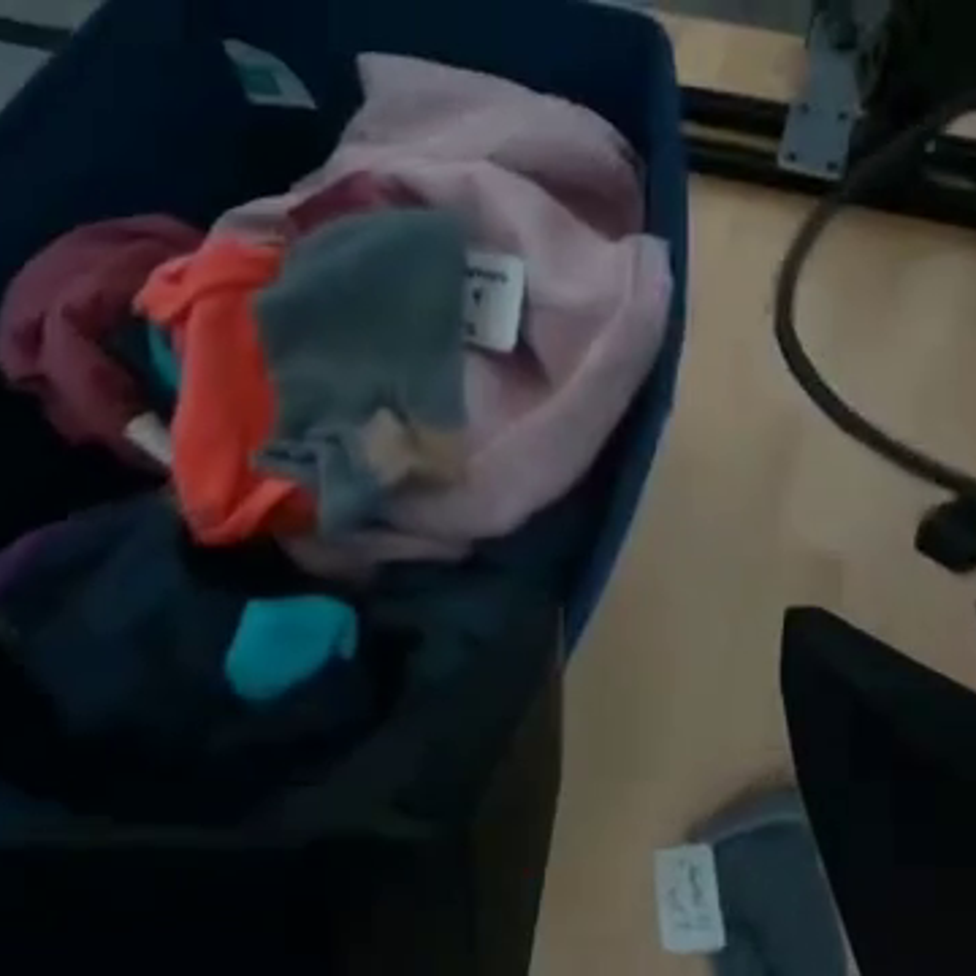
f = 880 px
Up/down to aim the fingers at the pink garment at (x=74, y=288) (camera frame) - Up
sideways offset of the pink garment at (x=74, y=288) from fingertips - Left: 21.3 centimeters
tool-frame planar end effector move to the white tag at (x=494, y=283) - Left: 4.8 centimeters, then up: 1.9 centimeters
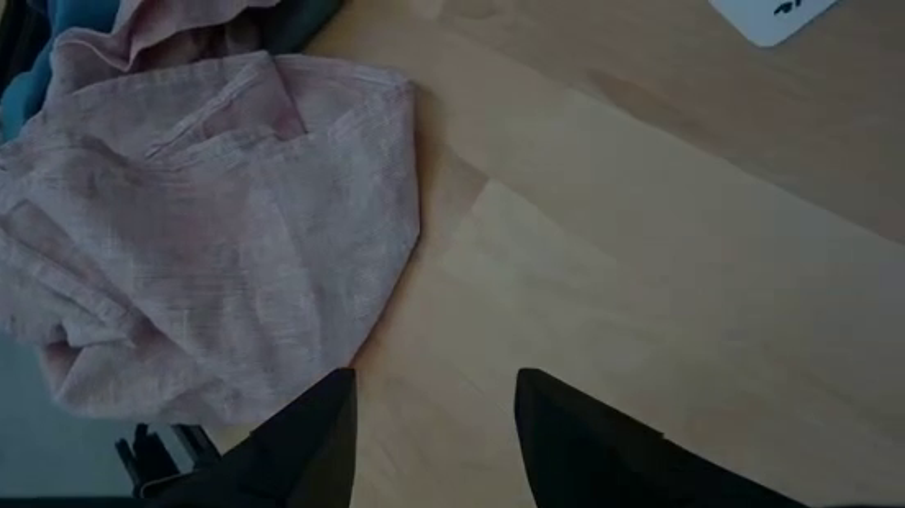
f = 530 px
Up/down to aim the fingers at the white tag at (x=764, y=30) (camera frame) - Up
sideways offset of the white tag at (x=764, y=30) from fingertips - Right: 10.9 centimeters
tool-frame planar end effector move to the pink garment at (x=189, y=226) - Left: 9.5 centimeters, then up: 0.3 centimeters
